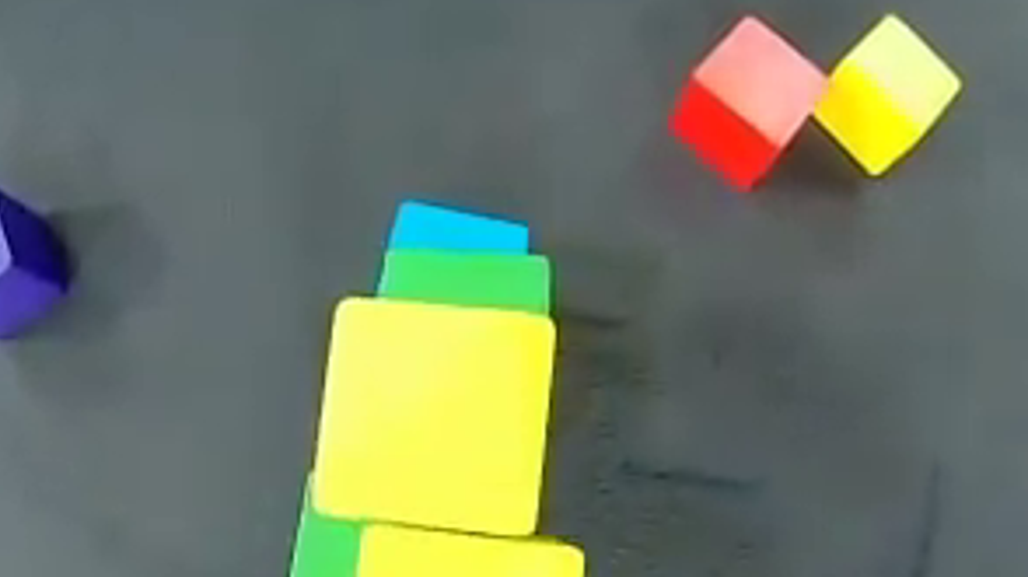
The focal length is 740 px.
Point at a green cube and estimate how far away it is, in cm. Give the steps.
Pixel: (414, 274)
Edges: (384, 269), (551, 285)
Apparent span = sqrt((551 - 384)^2 + (285 - 269)^2) = 168 px
Physical span: about 2.9 cm
Distance from the camera = focal length * physical span / apparent span = 740 * 2.9 / 168 = 12.8 cm
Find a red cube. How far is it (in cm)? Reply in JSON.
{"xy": [743, 106], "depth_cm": 17.2}
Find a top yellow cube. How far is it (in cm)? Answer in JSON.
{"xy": [889, 89], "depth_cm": 17.2}
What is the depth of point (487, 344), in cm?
9.2
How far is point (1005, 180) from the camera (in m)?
0.20
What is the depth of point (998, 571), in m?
0.18
